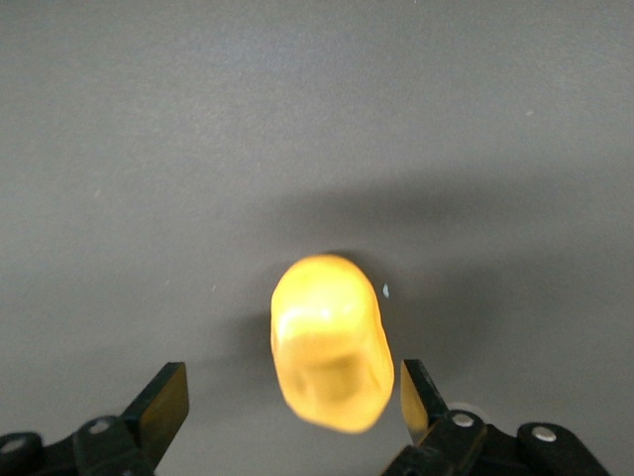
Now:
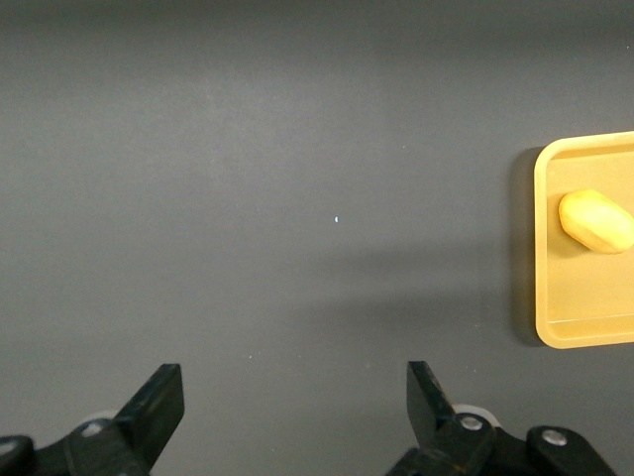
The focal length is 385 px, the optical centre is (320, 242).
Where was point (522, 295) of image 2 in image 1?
out of view
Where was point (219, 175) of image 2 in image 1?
[113, 219]
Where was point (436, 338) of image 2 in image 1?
out of view
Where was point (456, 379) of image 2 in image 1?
out of view
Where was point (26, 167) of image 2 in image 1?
out of view
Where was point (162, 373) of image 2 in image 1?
on the gripper
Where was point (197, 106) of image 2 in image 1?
[34, 66]
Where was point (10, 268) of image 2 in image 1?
out of view
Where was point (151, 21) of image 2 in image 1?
out of view
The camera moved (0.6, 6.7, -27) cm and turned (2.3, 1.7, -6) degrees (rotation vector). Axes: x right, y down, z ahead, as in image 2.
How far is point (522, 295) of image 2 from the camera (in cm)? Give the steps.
In image 1: out of view, so can't triangulate
Depth ≈ 50.3 cm
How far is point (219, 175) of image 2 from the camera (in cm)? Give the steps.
In image 1: (113, 219)
Lens distortion: small
Corrected for the turn = (113, 219) rotated by (-2.3, -1.7, 6) degrees = (101, 212)
Shift in x = 101 − 219 = -118 px
Pixels from centre = 101 − 320 = -219 px
Depth = (focal length × move right − pixels from centre × move ahead) / shift = (385 × 0.6 − (-219) × (-27)) / (-118) = (231 − 5913) / (-118) = -5682 / (-118) = 48.2 cm
